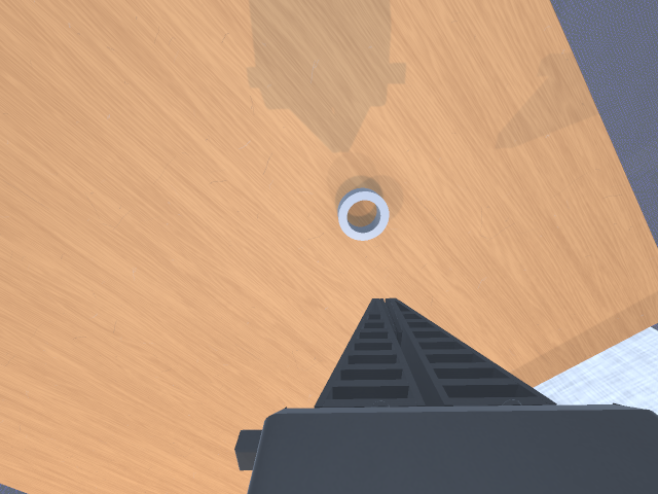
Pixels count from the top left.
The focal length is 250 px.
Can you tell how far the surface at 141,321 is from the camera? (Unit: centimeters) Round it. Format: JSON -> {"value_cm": 30}
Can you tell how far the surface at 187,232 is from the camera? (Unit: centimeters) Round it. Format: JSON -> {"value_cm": 26}
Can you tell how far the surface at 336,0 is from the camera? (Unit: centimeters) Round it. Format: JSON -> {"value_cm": 19}
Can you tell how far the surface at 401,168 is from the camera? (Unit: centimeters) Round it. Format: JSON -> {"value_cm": 24}
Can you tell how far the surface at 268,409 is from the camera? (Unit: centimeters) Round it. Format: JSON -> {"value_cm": 36}
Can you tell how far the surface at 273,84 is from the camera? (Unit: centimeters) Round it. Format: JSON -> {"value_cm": 21}
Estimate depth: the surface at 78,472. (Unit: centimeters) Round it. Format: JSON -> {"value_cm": 42}
